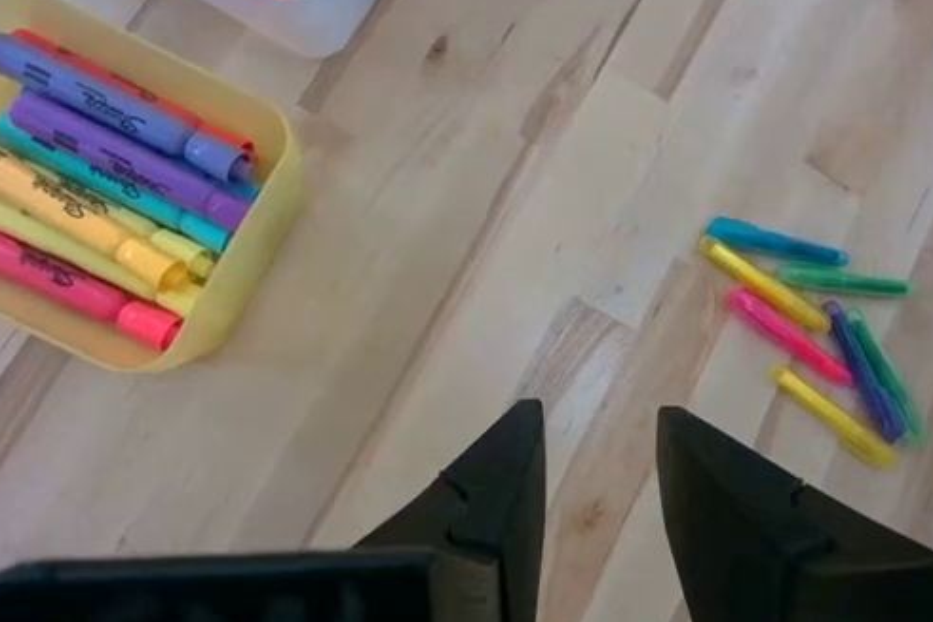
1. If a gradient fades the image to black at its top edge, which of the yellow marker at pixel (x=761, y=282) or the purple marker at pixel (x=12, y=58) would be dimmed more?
the purple marker
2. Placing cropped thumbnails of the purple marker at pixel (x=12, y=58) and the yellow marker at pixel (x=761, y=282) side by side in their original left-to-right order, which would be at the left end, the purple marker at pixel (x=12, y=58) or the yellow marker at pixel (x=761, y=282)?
the purple marker
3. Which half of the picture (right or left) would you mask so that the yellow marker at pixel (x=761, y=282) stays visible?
left
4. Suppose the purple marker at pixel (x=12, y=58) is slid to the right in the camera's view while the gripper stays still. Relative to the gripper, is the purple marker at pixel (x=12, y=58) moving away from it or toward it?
toward it
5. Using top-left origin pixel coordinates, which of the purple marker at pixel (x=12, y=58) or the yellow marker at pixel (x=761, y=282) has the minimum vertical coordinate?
the purple marker
